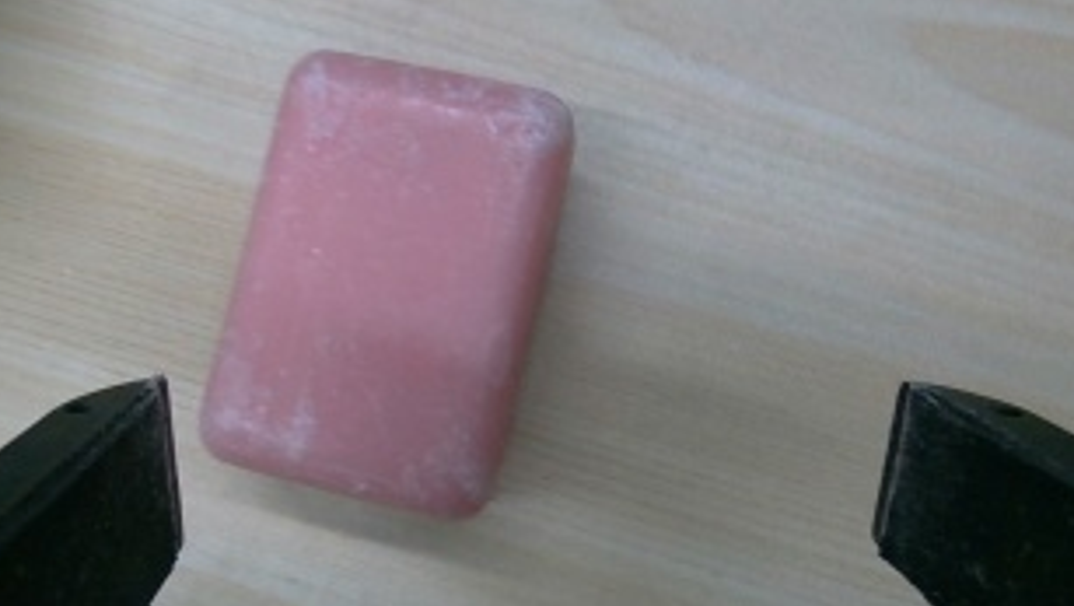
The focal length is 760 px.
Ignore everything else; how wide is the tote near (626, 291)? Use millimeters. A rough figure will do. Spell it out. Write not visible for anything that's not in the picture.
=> not visible
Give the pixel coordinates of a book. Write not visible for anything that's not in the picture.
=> not visible
